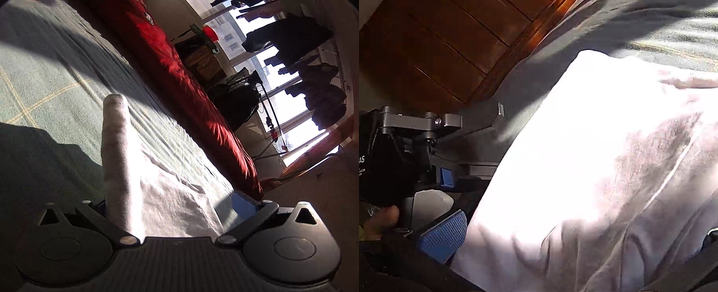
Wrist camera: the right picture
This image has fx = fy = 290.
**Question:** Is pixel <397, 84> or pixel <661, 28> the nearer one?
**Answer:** That's pixel <661, 28>.

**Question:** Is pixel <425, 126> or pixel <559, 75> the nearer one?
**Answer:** That's pixel <425, 126>.

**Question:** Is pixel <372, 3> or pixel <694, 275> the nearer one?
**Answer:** That's pixel <694, 275>.

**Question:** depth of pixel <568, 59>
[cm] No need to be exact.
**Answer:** Close to 61 cm.

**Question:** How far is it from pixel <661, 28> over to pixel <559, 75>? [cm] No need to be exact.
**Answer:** Roughly 25 cm in a straight line.

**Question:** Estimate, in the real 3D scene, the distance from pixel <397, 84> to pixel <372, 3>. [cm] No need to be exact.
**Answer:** Straight line: 34 cm.

